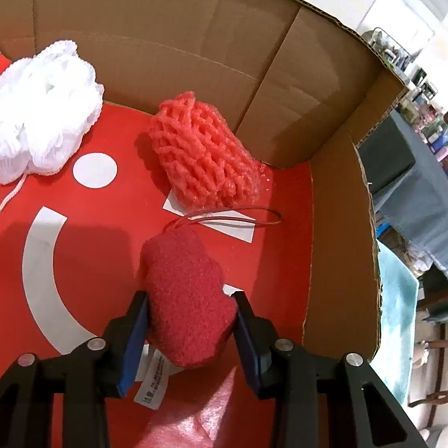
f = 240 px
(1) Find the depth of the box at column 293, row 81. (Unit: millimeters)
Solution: It's about 127 mm away.
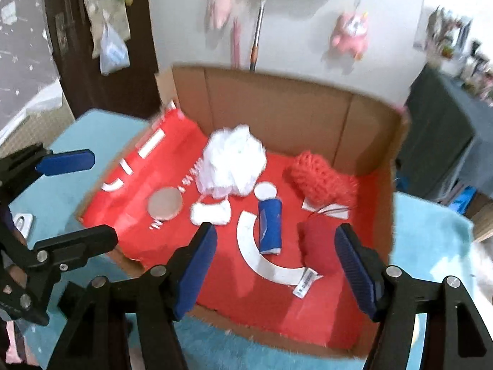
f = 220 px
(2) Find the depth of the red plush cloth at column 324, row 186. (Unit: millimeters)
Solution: It's about 268 mm away.
